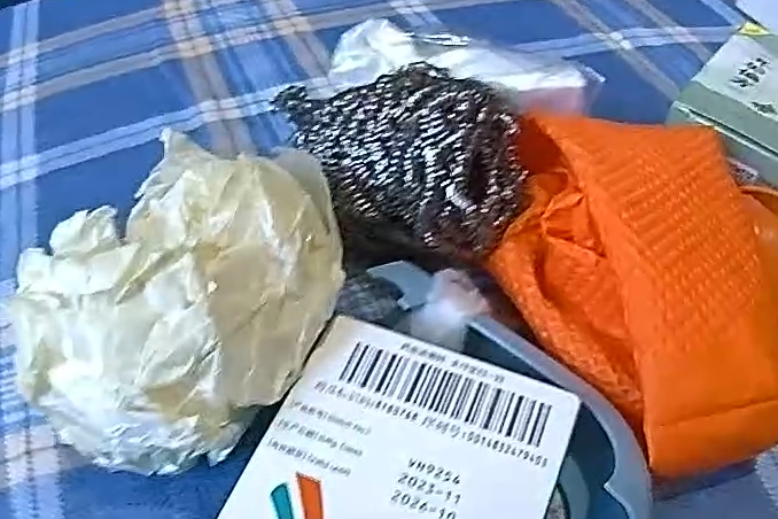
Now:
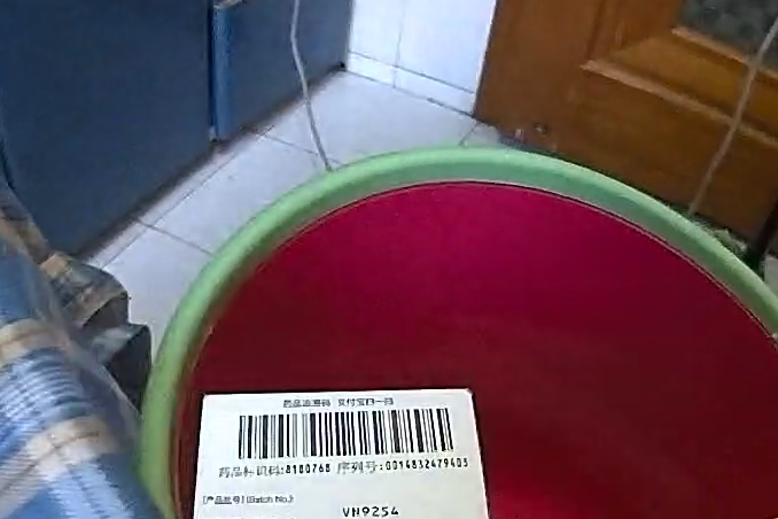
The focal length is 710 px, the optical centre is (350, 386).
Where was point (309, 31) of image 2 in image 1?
hidden
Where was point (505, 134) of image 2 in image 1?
out of view
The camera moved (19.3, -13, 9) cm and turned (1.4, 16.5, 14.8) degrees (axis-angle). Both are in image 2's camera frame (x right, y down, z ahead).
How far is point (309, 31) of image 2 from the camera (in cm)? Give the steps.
Same point in image 1: hidden, so can't triangulate
Estimated depth ~ 112.7 cm
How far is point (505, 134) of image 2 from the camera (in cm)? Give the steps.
Same point in image 1: out of view, so can't triangulate
Estimated depth ~ 119.3 cm
